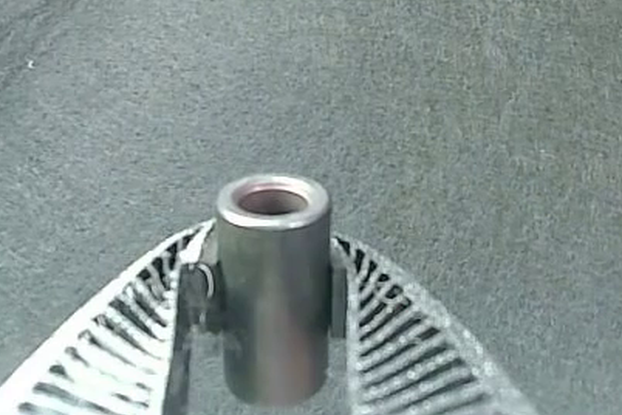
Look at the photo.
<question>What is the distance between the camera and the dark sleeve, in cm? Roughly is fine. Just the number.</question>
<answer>12</answer>
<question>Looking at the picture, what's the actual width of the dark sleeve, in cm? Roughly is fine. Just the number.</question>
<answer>2</answer>
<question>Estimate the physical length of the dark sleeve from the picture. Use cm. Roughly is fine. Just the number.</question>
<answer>4</answer>
